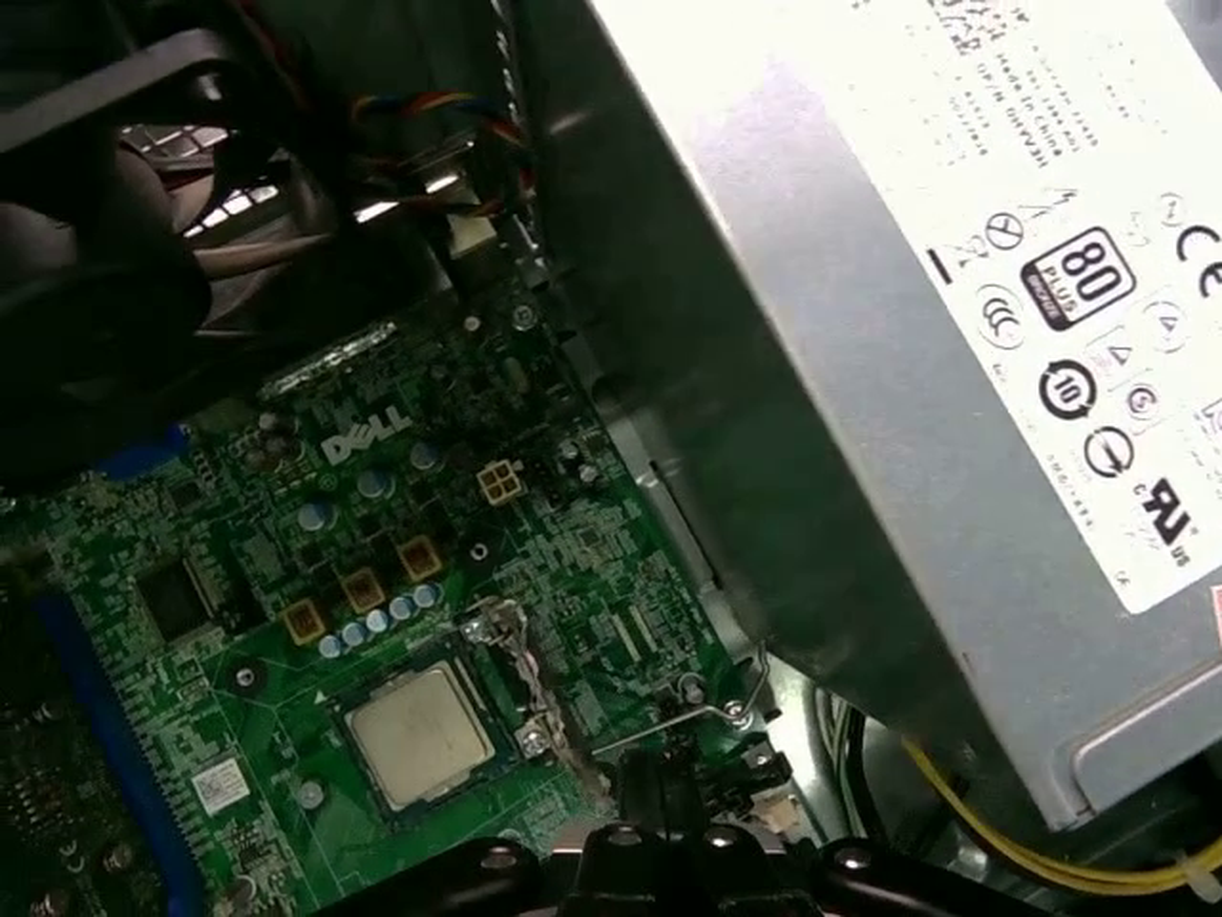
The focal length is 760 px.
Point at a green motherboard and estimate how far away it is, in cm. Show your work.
Location: (375, 616)
Endpoints: (144, 752), (636, 490)
Size in the image = sqrt((636 - 144)^2 + (752 - 490)^2) = 557 px
True size ≈ 15.9 cm
Depth = focal length * true size / size in the image = 760 * 15.9 / 557 = 21.7 cm
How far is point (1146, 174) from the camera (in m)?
0.087
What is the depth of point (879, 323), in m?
0.085
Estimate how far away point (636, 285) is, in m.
0.138
